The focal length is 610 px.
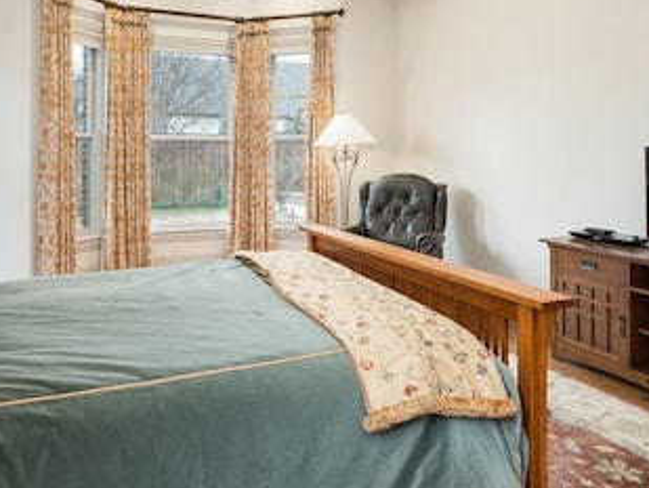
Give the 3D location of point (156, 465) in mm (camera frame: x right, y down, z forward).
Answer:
(-361, 467, 1393)

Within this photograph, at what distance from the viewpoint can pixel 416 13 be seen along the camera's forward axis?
203 inches

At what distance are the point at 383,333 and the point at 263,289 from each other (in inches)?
29.1

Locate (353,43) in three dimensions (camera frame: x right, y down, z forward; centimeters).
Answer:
(27, -183, 529)

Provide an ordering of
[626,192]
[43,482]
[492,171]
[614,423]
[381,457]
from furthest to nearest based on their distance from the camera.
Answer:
[492,171] → [626,192] → [614,423] → [381,457] → [43,482]

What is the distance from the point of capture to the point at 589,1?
11.7 feet

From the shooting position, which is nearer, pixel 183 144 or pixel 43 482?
pixel 43 482

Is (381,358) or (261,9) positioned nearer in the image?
(381,358)

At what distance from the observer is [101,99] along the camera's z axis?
199 inches

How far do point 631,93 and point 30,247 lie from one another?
4102 millimetres

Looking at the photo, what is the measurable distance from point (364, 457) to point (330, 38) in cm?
435

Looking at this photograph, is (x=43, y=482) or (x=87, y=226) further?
(x=87, y=226)

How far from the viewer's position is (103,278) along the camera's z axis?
2550mm

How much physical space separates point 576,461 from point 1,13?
439 centimetres

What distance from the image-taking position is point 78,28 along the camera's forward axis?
4731 mm

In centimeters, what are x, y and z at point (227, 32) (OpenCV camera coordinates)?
(-90, -198, 544)

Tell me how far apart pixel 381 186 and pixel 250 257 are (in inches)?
95.1

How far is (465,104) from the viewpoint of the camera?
4.69 meters

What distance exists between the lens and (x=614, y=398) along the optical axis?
3136 mm

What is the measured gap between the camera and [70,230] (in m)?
4.68

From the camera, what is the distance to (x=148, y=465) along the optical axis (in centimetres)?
139

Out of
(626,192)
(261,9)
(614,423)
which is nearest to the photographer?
(614,423)

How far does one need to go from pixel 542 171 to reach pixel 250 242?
266 centimetres
